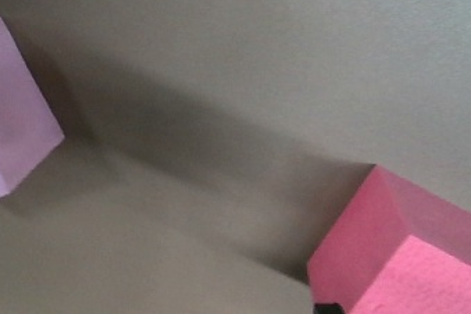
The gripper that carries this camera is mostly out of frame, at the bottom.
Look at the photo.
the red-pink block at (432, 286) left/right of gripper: Right
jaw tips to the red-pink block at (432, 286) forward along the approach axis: 2 centimeters
